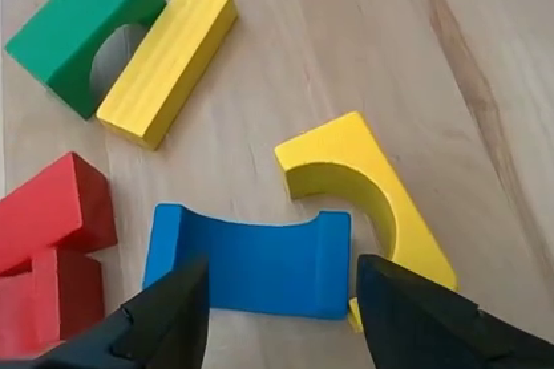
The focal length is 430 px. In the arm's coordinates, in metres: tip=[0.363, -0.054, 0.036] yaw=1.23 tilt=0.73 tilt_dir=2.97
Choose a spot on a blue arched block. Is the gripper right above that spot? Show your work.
Blue arched block: at (254, 262)
Going straight down, the gripper lands at: (289, 298)
Offset right in the picture ≈ -0.011 m
Offset up in the picture ≈ 0.012 m
Picture right, in the arm's axes = (cos(yaw), sin(yaw)) = (cos(1.23), sin(1.23)) = (0.334, 0.942)
Picture up, in the arm's axes = (-sin(yaw), cos(yaw)) = (-0.942, 0.334)
Move = offset right · picture right + offset up · picture up = -0.011 · (0.334, 0.942) + 0.012 · (-0.942, 0.334) = (-0.015, -0.006) m
New position = tip + move = (0.363, -0.054) + (-0.015, -0.006) = (0.348, -0.060) m
Distance to move = √((-0.015)² + (-0.006)²) = 0.016 m
Lined up (within 0.02 m)? 0.016 < 0.02, so yes
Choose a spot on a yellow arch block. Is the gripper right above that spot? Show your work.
Yellow arch block: at (367, 190)
Going straight down, the gripper lands at: (289, 298)
Offset right in the picture ≈ 0.026 m
Offset up in the picture ≈ 0.031 m
Picture right, in the arm's axes = (cos(yaw), sin(yaw)) = (cos(1.23), sin(1.23)) = (0.334, 0.942)
Picture up, in the arm's axes = (-sin(yaw), cos(yaw)) = (-0.942, 0.334)
Move = offset right · picture right + offset up · picture up = 0.026 · (0.334, 0.942) + 0.031 · (-0.942, 0.334) = (-0.021, 0.035) m
New position = tip + move = (0.363, -0.054) + (-0.021, 0.035) = (0.342, -0.019) m
Distance to move = √((-0.021)² + 0.035²) = 0.041 m
Lined up (within 0.02 m)? 0.041 ≥ 0.02, so no
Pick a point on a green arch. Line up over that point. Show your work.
Green arch: at (81, 29)
Going straight down, the gripper lands at: (289, 298)
Offset right in the picture ≈ -0.073 m
Offset up in the picture ≈ 0.099 m
Picture right, in the arm's axes = (cos(yaw), sin(yaw)) = (cos(1.23), sin(1.23)) = (0.334, 0.942)
Picture up, in the arm's axes = (-sin(yaw), cos(yaw)) = (-0.942, 0.334)
Move = offset right · picture right + offset up · picture up = -0.073 · (0.334, 0.942) + 0.099 · (-0.942, 0.334) = (-0.118, -0.036) m
New position = tip + move = (0.363, -0.054) + (-0.118, -0.036) = (0.245, -0.090) m
Distance to move = √((-0.118)² + (-0.036)²) = 0.123 m
Lined up before the move (within 0.02 m)? 0.123 ≥ 0.02, so no
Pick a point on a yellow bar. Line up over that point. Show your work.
Yellow bar: at (169, 61)
Going straight down, the gripper lands at: (289, 298)
Offset right in the picture ≈ -0.044 m
Offset up in the picture ≈ 0.093 m
Picture right, in the arm's axes = (cos(yaw), sin(yaw)) = (cos(1.23), sin(1.23)) = (0.334, 0.942)
Picture up, in the arm's axes = (-sin(yaw), cos(yaw)) = (-0.942, 0.334)
Move = offset right · picture right + offset up · picture up = -0.044 · (0.334, 0.942) + 0.093 · (-0.942, 0.334) = (-0.102, -0.010) m
New position = tip + move = (0.363, -0.054) + (-0.102, -0.010) = (0.261, -0.064) m
Distance to move = √((-0.102)² + (-0.010)²) = 0.102 m
Lined up before the move (within 0.02 m)? 0.102 ≥ 0.02, so no
